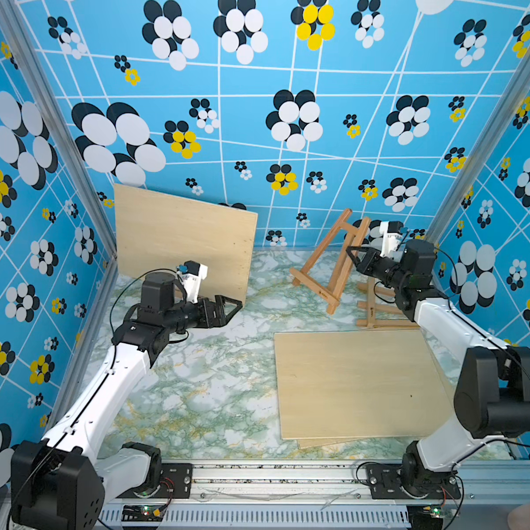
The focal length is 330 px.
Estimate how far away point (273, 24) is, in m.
0.747
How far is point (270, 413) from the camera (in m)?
0.854
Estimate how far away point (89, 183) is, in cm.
103.0
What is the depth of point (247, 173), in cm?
103.5
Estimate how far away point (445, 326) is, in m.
0.575
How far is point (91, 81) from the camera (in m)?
0.825
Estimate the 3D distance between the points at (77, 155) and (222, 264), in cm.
54.2
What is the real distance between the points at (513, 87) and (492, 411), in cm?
81.0
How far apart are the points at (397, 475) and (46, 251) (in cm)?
104.3
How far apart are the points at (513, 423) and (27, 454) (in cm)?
65.3
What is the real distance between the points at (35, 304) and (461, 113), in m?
1.238
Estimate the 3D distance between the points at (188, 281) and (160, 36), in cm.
58.0
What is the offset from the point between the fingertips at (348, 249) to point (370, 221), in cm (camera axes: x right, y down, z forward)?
4.9, -6.9, -3.0
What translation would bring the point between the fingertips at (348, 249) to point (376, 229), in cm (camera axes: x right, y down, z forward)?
4.8, -4.2, -7.3
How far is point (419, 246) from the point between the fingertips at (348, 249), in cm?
20.5
